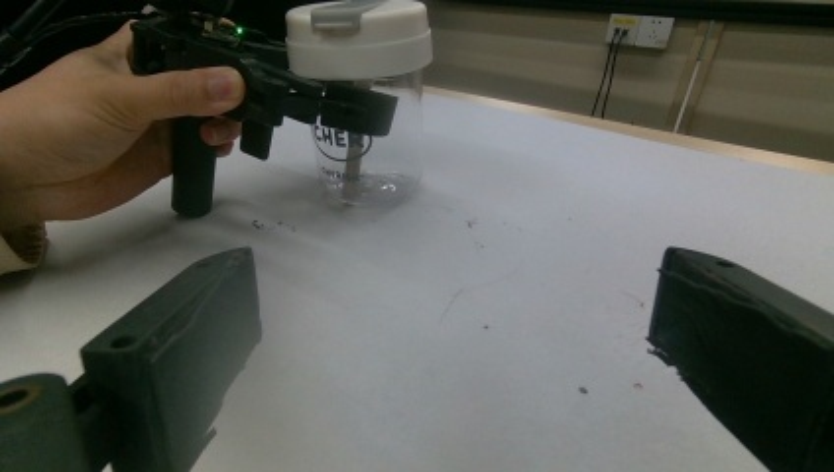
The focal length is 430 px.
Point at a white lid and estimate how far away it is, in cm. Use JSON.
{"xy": [366, 42], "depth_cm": 21.2}
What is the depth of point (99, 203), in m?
0.223
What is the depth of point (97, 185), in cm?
21.8
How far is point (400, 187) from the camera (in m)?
0.277
